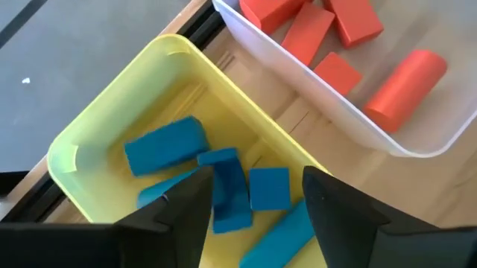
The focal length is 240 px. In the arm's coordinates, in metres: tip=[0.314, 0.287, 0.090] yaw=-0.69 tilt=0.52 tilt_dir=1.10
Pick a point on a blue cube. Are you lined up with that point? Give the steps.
Blue cube: at (269, 179)
Spot straight below the gripper: (266, 176)
Offset right in the image ≈ 0.003 m
Offset up in the image ≈ -0.002 m
Image right, in the arm's axes = (cos(yaw), sin(yaw)) = (cos(-0.69), sin(-0.69)) = (0.771, -0.637)
Image up, in the arm's axes = (-sin(yaw), cos(yaw)) = (0.637, 0.771)
Move = offset right * image right + offset up * image up = 0.003 * (0.771, -0.637) + (-0.002) * (0.637, 0.771) = (0.001, -0.003) m
New position = tip + move = (0.314, 0.287) + (0.001, -0.003) = (0.315, 0.284) m
Length of the move = sqrt(0.001^2 + (-0.003)^2) = 0.003 m
Lined up (within 0.02 m)? 0.003 < 0.02, so yes
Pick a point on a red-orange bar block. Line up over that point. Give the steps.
Red-orange bar block: at (338, 74)
Spot straight below the gripper: (266, 176)
Offset right in the image ≈ 0.056 m
Offset up in the image ≈ 0.075 m
Image right, in the arm's axes = (cos(yaw), sin(yaw)) = (cos(-0.69), sin(-0.69)) = (0.771, -0.637)
Image up, in the arm's axes = (-sin(yaw), cos(yaw)) = (0.637, 0.771)
Move = offset right * image right + offset up * image up = 0.056 * (0.771, -0.637) + 0.075 * (0.637, 0.771) = (0.091, 0.022) m
New position = tip + move = (0.314, 0.287) + (0.091, 0.022) = (0.405, 0.309) m
Length of the move = sqrt(0.091^2 + 0.022^2) = 0.094 m
Lined up before moving (within 0.02 m)? 0.094 >= 0.02, so no
